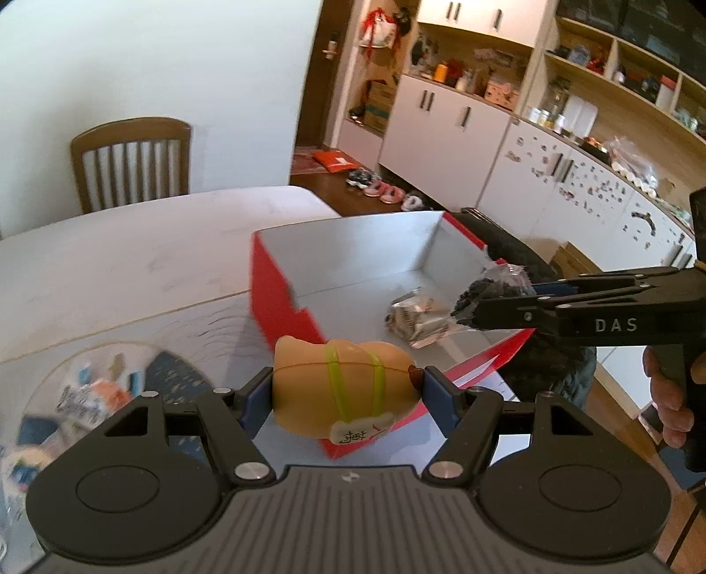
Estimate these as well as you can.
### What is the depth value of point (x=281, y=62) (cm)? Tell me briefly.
Close to 100.7 centimeters.

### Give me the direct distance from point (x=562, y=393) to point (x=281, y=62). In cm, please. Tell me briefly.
It's about 132.7 centimeters.

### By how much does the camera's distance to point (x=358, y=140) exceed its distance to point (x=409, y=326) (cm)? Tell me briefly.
Around 239.0 centimeters, I think.

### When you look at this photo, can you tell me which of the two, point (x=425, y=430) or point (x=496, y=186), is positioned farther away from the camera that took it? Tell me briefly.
Point (x=496, y=186) is farther.

